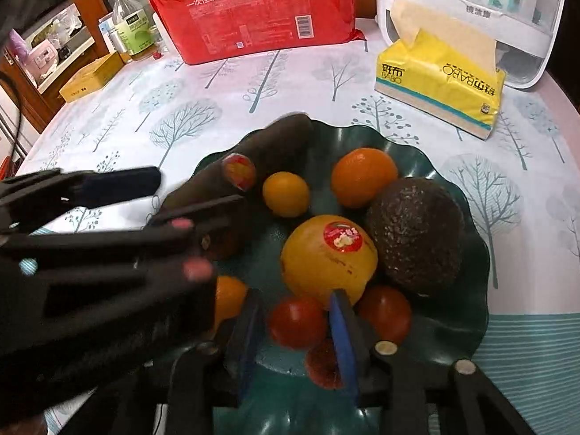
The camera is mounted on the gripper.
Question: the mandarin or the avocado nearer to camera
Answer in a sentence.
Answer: Comparing how far the mandarin and the avocado are from the camera, the nearer is the avocado.

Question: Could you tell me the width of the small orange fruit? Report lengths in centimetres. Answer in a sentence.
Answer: The physical width of the small orange fruit comes out to 3.3 cm.

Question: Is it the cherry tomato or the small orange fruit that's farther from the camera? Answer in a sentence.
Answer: In terms of distance to the camera, between the cherry tomato and the small orange fruit the larger belongs to the small orange fruit.

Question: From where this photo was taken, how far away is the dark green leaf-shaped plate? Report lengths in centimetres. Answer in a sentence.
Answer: The z-distance from the camera to the dark green leaf-shaped plate is 12.6 cm.

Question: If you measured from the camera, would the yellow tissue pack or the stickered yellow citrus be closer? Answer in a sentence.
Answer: Between the yellow tissue pack and the stickered yellow citrus, the one more in the foreground is the stickered yellow citrus.

